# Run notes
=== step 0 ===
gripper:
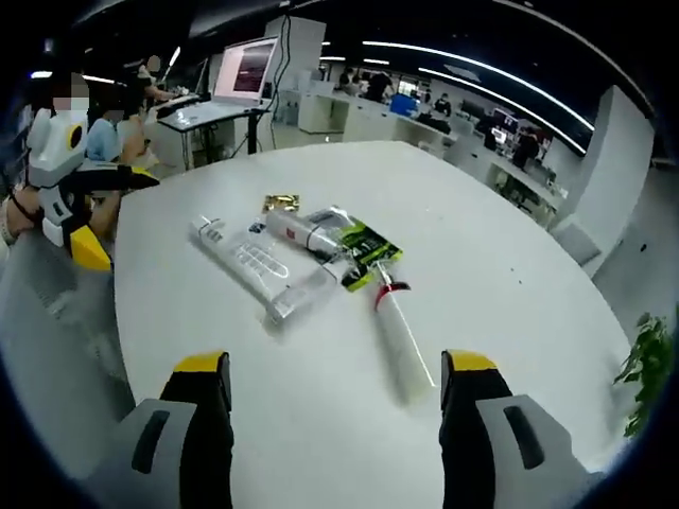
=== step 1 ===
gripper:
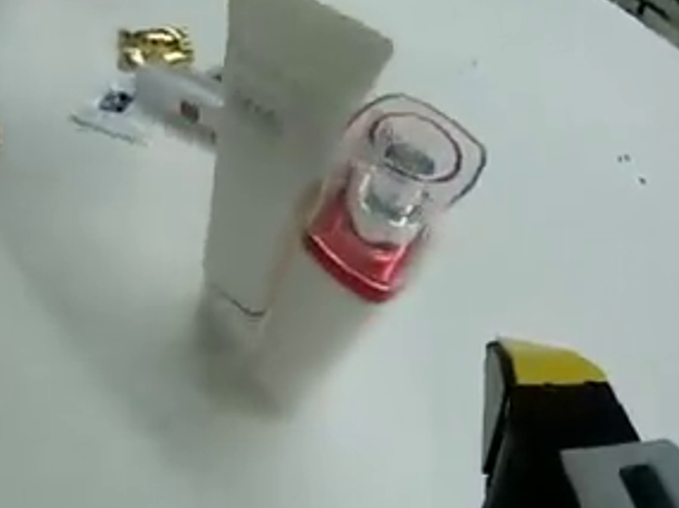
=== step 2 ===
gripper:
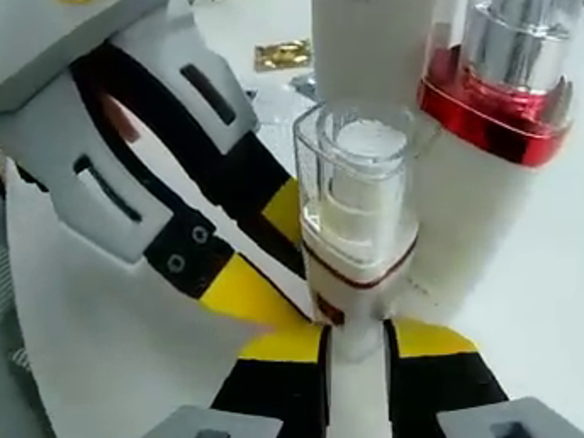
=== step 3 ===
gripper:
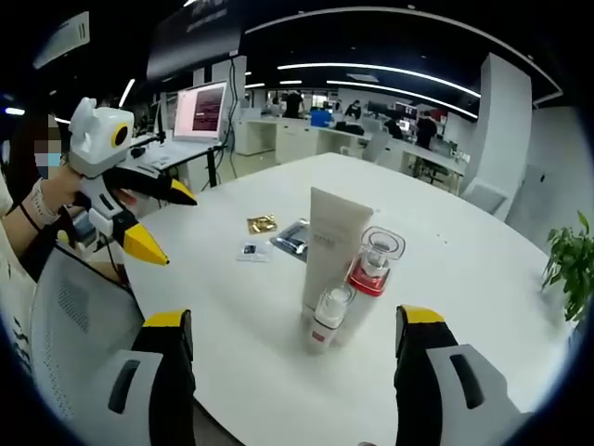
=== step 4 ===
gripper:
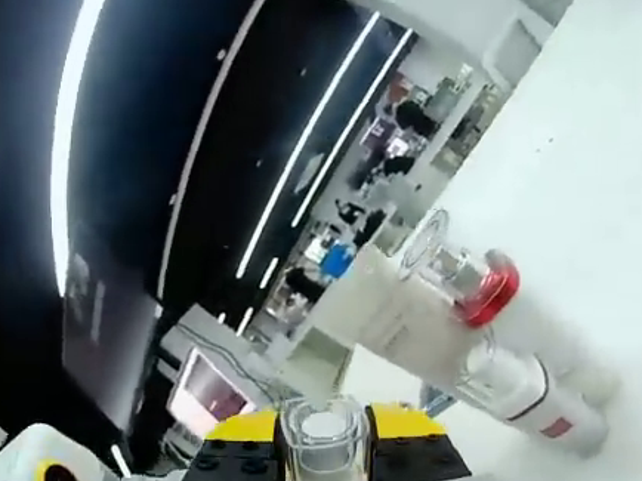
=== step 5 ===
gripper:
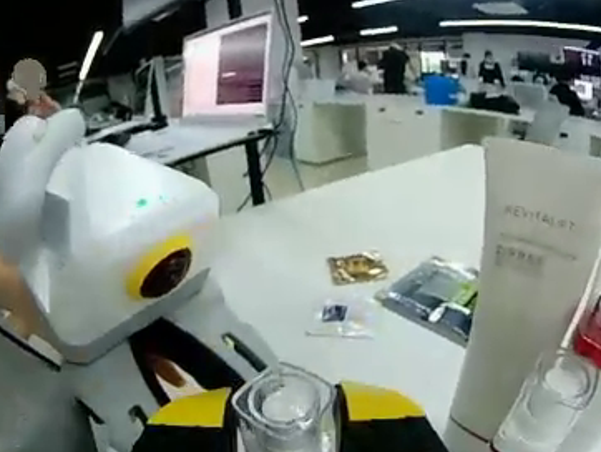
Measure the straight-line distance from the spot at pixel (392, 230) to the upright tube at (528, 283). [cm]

38.1 cm

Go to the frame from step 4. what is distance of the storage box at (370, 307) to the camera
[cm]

16.7 cm

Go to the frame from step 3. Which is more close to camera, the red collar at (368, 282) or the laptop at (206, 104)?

The red collar

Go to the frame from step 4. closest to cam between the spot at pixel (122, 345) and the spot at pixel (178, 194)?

The spot at pixel (122, 345)

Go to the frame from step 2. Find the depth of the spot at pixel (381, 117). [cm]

8.1 cm

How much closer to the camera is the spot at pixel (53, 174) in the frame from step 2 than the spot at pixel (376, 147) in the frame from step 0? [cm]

72.3 cm

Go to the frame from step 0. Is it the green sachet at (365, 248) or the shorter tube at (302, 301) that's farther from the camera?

The green sachet

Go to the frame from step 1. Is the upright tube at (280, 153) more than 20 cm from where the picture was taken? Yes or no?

No

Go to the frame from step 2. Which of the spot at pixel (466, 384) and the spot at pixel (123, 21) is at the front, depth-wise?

The spot at pixel (466, 384)

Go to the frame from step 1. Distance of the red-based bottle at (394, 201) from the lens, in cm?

14.3 cm

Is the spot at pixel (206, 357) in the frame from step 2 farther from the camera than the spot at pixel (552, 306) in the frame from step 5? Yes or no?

Yes

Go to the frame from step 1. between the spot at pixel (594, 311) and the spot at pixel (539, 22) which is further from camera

The spot at pixel (539, 22)

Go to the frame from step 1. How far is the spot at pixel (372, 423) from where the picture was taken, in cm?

26.5 cm

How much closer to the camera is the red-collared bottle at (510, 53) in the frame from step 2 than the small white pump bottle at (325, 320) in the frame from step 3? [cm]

11.1 cm

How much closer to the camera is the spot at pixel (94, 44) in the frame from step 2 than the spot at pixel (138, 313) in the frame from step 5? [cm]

2.4 cm

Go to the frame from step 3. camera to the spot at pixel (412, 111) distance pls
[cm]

360.3 cm

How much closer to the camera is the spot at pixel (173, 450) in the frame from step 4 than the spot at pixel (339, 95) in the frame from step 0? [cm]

193.2 cm

